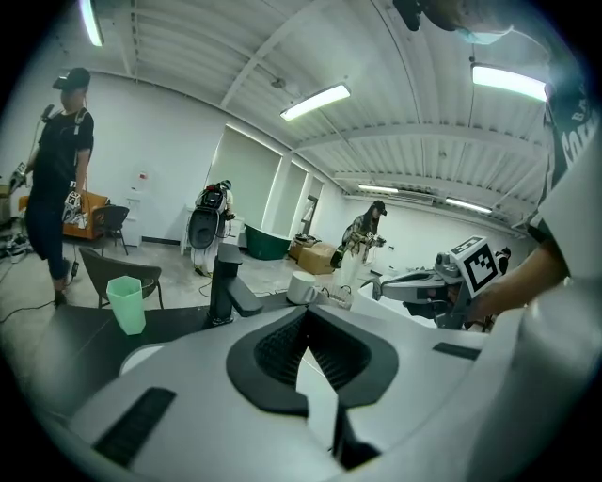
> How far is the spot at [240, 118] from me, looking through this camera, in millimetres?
2125 mm
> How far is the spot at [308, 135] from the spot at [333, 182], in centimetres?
232.9 cm
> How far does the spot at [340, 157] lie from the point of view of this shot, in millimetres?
3284 mm
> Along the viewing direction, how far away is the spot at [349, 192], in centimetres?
508.5 cm
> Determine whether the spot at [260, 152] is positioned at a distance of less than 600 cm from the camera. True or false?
true
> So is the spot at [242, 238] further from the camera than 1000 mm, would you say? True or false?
true
